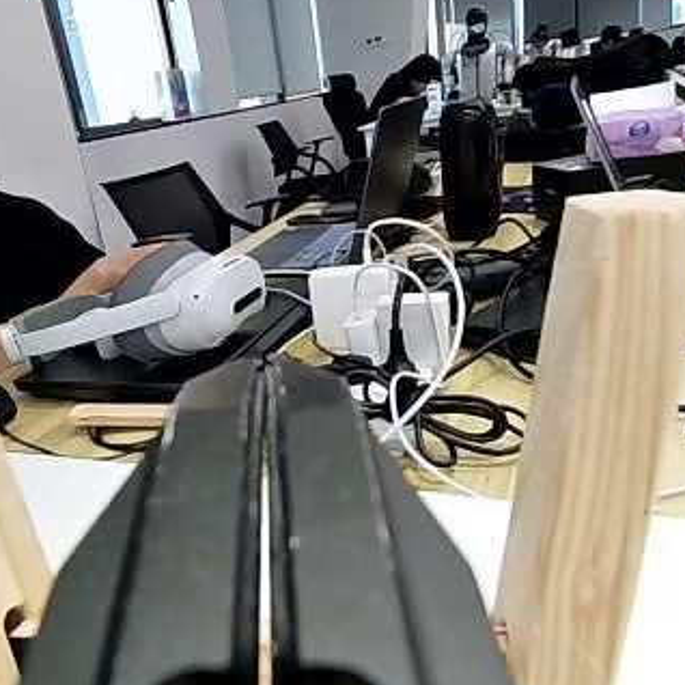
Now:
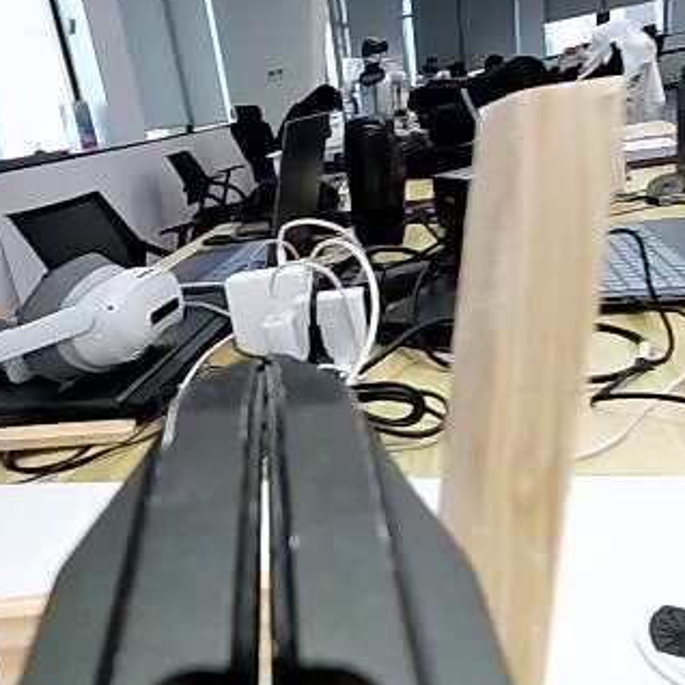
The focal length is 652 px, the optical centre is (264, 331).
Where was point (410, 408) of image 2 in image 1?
[490, 423]
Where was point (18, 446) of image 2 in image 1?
[104, 423]
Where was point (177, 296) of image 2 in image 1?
[260, 284]
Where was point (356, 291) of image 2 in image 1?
[441, 296]
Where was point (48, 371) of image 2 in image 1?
[135, 352]
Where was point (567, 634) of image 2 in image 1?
out of view
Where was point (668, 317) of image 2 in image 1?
out of view
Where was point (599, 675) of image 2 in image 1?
out of view
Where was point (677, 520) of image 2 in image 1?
out of view
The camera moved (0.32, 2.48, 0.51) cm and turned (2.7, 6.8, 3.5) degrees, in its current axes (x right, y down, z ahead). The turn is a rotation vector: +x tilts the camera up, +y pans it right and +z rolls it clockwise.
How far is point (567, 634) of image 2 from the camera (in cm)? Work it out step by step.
In image 1: out of view, so can't triangulate
Depth by eye ≈ 28.4 cm
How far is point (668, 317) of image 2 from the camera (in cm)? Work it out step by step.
In image 1: out of view, so can't triangulate
Depth by eye ≈ 58.6 cm
